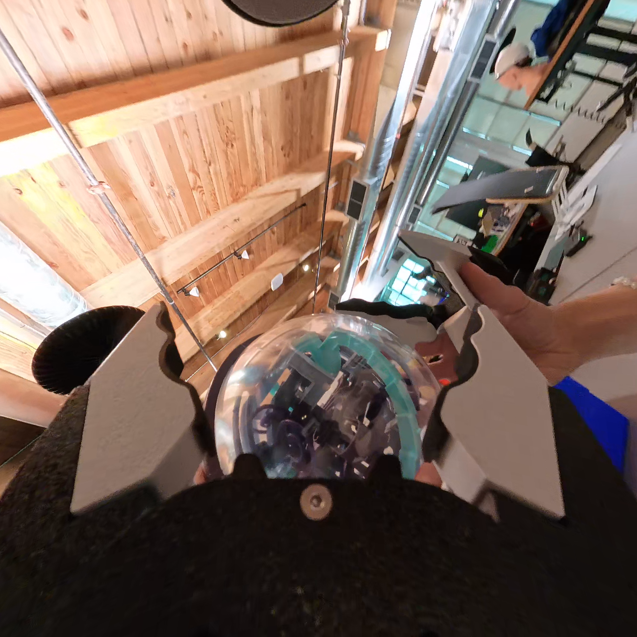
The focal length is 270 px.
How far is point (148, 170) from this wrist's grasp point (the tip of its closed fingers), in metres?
2.835

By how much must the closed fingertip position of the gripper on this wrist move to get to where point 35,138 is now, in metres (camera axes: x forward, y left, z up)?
(1.248, 1.482, 0.927)

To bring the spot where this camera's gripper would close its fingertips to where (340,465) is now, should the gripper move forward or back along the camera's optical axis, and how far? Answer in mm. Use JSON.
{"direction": "back", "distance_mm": 29}

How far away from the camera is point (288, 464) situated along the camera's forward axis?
12.3 cm

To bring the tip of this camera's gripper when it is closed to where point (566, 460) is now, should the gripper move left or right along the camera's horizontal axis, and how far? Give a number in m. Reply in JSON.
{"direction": "right", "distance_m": 0.056}

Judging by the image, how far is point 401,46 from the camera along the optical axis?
284.2cm

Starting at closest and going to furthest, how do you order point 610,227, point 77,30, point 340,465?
point 340,465 < point 610,227 < point 77,30

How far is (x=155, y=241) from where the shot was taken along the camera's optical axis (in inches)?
105.13

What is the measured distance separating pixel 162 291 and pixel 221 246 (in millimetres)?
801

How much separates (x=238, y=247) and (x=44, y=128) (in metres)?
2.306

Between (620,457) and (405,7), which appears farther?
(405,7)

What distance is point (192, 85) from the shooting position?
6.121 ft

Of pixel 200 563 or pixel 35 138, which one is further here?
pixel 35 138

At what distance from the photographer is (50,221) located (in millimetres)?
1937

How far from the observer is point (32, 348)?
5.856ft

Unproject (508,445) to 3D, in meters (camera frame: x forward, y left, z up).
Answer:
(0.064, -0.045, -0.030)

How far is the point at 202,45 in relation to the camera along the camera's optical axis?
207.4cm

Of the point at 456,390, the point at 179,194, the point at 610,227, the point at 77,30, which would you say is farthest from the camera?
the point at 179,194

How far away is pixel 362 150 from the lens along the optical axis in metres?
4.148

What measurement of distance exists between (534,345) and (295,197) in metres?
3.635

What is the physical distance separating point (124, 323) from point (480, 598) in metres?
1.266

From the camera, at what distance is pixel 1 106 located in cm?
149.5

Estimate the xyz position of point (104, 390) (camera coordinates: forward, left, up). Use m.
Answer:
(0.077, 0.062, -0.021)

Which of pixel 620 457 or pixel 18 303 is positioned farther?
pixel 18 303

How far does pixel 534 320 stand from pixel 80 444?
267 millimetres

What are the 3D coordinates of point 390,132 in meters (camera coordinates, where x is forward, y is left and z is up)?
(3.516, -0.954, 2.451)

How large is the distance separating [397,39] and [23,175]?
11.729ft
